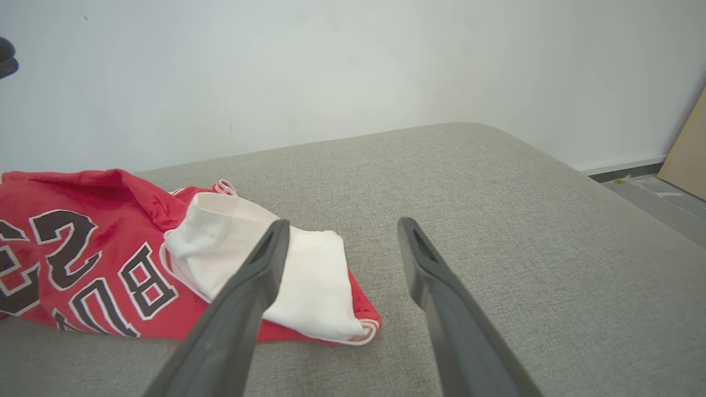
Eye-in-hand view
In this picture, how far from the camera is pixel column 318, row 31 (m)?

Roughly 0.538m.

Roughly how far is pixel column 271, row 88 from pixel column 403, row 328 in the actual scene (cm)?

Straight line: 55.0cm.

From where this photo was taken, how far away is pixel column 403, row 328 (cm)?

17.6cm, roughly.

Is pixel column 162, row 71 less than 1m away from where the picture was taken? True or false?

true

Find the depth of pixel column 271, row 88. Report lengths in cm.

Estimated at 57.7cm.

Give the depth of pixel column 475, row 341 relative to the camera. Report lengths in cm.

Approximately 6.2cm.

